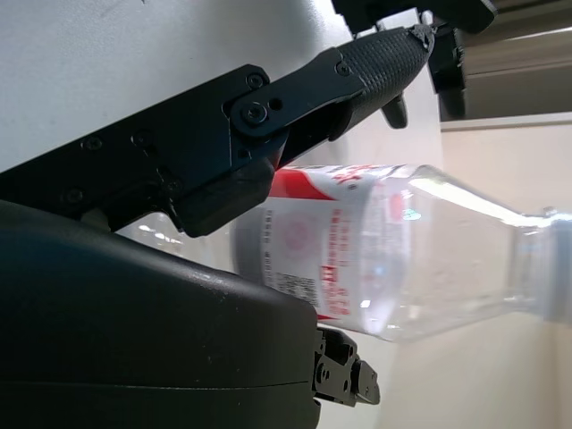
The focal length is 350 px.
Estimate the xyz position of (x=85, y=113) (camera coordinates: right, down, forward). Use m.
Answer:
(-0.084, -0.042, 0.141)

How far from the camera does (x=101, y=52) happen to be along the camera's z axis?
0.146m

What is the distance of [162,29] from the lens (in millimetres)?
170

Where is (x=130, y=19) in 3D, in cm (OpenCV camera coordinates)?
(-7.3, -8.8, 15.6)

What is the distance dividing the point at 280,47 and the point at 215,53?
0.068m

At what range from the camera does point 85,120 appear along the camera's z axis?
0.141 m

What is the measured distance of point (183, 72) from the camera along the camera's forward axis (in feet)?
0.594

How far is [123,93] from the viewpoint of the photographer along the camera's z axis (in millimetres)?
154

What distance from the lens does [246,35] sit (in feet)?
0.722

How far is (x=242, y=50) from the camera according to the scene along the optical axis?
0.218 meters

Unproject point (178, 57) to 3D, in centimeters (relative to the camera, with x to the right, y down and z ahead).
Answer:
(-5.9, -8.0, 17.8)

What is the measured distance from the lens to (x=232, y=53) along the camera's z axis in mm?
211

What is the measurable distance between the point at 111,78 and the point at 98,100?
1.2 centimetres

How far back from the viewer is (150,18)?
164mm
